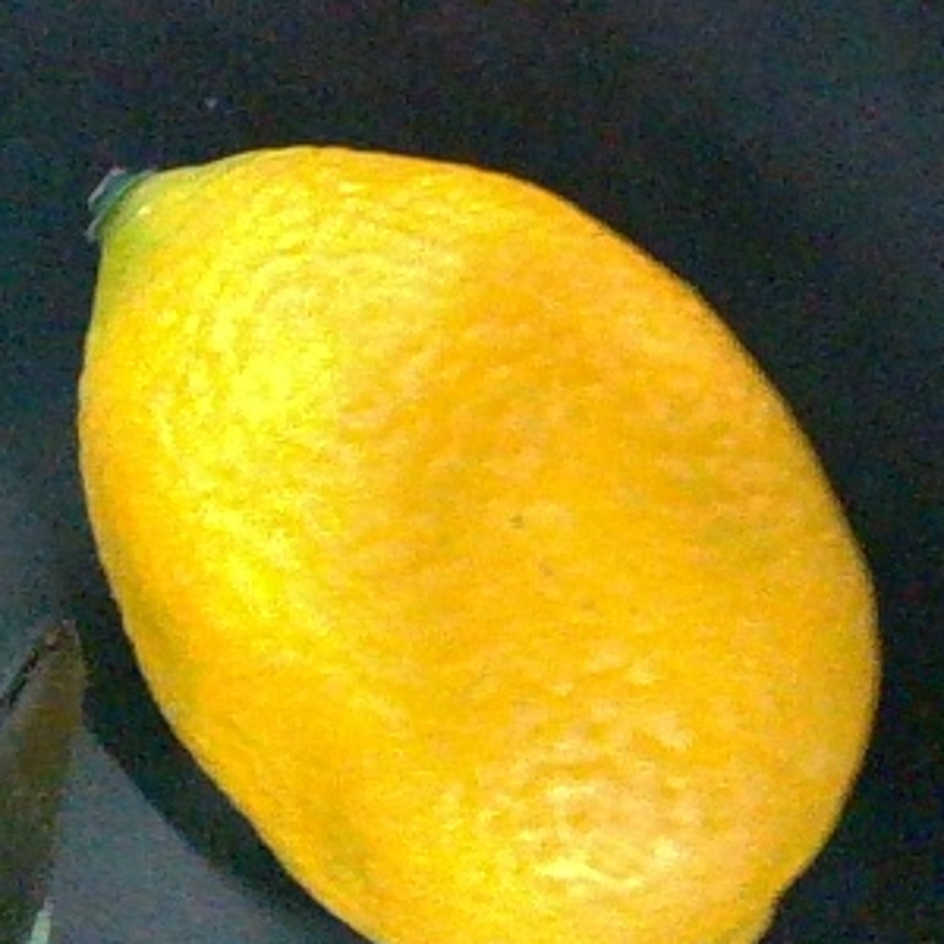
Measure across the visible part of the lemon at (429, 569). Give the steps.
Physical span ≈ 6.2 cm
Opposite edges: (123, 622), (833, 500)
Span in pixels = √((833 - 123)² + (622 - 500)²) = 720 px
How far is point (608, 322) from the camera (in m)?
0.10
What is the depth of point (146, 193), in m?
0.12
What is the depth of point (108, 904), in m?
0.13
